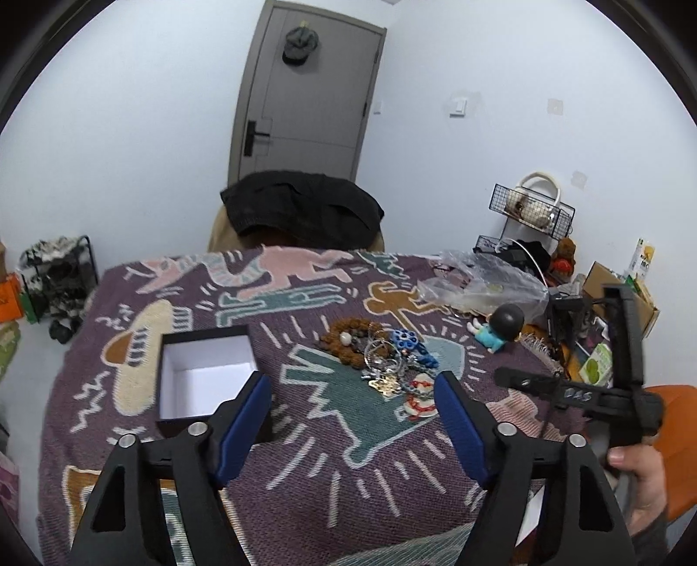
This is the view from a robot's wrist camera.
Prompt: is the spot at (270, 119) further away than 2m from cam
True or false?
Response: false

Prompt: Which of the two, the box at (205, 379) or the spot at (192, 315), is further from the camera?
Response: the spot at (192, 315)

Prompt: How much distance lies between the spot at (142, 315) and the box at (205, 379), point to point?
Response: 0.180m

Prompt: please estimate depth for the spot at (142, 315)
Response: 0.324m

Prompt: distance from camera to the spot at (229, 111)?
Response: 1.157m

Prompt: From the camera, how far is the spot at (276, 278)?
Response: 0.492m

